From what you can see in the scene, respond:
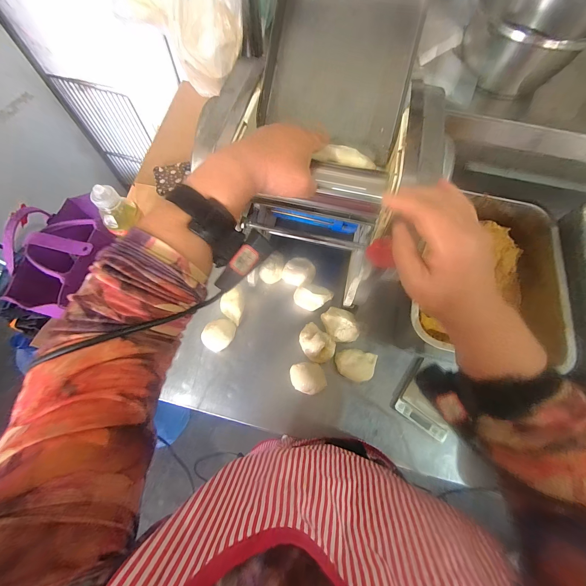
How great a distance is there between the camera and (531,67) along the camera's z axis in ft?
1.37

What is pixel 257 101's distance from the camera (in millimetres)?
343

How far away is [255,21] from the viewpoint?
1.308 ft

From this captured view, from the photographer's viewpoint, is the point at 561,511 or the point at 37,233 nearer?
the point at 561,511

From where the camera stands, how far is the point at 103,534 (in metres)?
0.16

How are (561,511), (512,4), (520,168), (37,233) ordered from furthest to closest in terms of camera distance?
(520,168), (37,233), (512,4), (561,511)

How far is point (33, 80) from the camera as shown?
0.84m

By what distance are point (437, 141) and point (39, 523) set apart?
1.508ft

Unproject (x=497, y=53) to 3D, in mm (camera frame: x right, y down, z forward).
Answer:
(314, -368, 416)

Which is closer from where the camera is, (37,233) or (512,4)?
(512,4)

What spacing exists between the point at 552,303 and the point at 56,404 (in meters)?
0.69

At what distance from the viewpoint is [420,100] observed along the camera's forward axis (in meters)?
0.34

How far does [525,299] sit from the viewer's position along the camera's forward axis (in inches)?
21.44

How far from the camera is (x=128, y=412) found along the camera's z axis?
0.20m

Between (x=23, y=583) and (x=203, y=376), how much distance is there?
437 millimetres

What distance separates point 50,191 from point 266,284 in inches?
39.04

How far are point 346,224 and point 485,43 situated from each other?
1.090ft

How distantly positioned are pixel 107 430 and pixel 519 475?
33.9 cm

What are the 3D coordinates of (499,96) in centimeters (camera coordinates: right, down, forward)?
(35.1, -33.4, 46.2)

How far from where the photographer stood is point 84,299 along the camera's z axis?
212 millimetres

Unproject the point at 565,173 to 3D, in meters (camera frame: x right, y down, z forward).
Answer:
(0.774, -0.340, 0.772)

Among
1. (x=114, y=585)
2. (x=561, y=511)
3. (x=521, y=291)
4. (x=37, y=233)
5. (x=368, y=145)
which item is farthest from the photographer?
(x=37, y=233)

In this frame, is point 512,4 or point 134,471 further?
point 512,4
